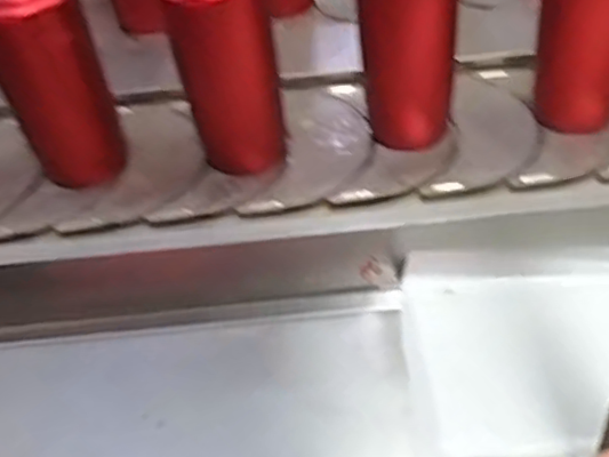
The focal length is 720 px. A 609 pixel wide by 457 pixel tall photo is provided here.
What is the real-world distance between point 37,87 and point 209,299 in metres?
0.213

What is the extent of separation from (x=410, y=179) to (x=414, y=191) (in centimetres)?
1.3

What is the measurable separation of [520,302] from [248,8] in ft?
1.001

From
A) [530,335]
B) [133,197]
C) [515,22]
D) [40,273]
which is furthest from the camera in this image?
[515,22]

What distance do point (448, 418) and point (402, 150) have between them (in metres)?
0.255

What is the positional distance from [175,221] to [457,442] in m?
0.287

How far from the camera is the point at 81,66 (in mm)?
594

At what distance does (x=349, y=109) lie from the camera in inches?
27.33

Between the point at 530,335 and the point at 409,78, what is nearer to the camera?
the point at 530,335

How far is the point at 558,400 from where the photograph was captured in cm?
46.8

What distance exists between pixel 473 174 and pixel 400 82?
99 millimetres

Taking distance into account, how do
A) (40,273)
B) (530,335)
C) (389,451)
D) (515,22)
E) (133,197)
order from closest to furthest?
(389,451), (530,335), (40,273), (133,197), (515,22)

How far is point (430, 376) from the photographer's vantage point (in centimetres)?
49.9

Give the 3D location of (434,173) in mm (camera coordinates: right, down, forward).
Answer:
(110, -47, 607)

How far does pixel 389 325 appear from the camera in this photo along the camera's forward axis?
21.33 inches

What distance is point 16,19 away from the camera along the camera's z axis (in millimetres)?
559

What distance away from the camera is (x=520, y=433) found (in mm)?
454

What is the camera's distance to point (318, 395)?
19.94 inches

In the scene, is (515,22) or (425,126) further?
(515,22)

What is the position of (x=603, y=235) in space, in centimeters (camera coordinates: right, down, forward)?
(24.1, 0.6, 56.7)

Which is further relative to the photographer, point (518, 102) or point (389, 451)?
point (518, 102)

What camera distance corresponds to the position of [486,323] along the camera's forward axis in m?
0.531

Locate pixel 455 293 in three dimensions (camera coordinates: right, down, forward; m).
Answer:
(0.118, 0.051, 0.561)
